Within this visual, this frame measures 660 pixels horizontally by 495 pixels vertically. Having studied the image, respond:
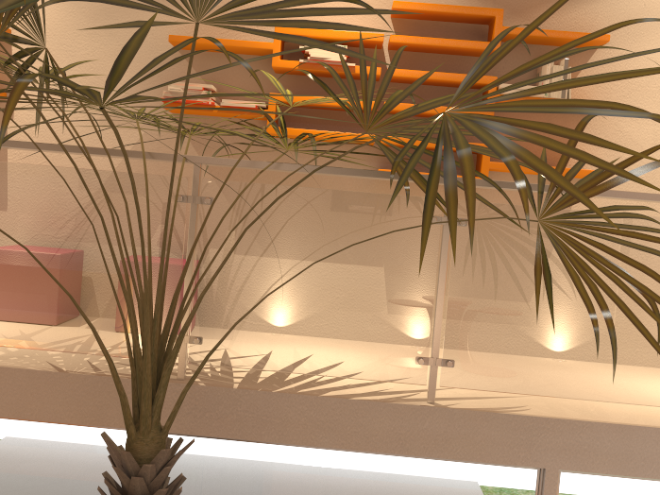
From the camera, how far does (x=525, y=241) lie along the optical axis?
10.7 ft

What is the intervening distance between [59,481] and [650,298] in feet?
7.71

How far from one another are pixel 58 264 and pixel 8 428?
2.29ft

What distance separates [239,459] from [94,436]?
59 centimetres

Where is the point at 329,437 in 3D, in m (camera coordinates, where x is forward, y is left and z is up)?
(3.29, 0.00, -0.75)

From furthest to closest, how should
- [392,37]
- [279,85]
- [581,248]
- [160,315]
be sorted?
[392,37], [279,85], [160,315], [581,248]

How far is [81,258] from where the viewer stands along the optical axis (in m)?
3.31

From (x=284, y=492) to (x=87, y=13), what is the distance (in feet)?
9.55

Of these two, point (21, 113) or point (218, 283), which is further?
point (21, 113)

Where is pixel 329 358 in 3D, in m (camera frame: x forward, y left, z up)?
(3.31, 0.00, -0.44)

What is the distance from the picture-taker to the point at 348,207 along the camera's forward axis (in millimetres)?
3280

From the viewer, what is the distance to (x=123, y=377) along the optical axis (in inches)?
130

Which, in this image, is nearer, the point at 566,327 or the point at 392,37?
the point at 566,327

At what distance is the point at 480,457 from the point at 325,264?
37.9 inches

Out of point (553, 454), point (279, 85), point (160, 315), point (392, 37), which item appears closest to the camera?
point (160, 315)

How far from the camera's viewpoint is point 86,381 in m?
3.30

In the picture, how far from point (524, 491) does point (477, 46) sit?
231cm

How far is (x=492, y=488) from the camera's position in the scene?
333cm

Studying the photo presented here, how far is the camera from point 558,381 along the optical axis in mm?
3297

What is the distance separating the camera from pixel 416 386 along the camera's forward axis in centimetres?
363

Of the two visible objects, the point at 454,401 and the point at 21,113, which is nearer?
the point at 454,401

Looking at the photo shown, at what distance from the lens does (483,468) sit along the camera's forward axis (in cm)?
332

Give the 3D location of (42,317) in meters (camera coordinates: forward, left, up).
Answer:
(3.32, 1.15, -0.28)
